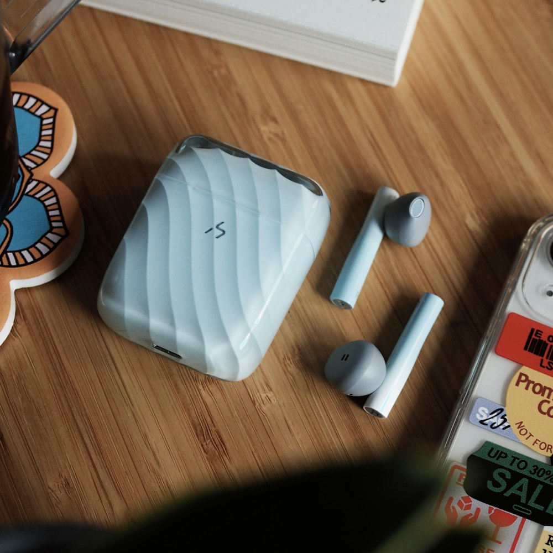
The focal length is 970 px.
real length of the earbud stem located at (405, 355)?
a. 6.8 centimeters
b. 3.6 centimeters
b.
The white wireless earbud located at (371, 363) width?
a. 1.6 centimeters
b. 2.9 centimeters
a.
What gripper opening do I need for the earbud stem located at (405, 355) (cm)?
0.6 centimeters
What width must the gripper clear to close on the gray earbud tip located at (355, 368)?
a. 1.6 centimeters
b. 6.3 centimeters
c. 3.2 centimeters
a.
